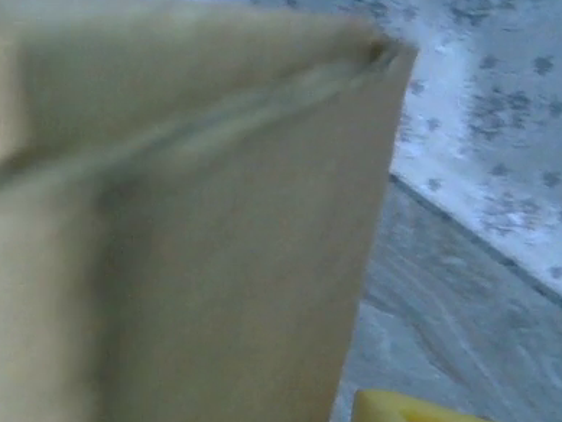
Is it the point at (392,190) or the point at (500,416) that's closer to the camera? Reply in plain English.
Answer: the point at (500,416)
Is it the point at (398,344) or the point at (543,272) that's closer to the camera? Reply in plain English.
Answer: the point at (398,344)
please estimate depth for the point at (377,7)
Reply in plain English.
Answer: I'd say 0.411 meters.
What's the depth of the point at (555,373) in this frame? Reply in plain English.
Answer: Approximately 0.428 meters.
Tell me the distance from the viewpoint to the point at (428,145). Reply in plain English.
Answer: The point at (428,145) sits about 0.457 meters away.
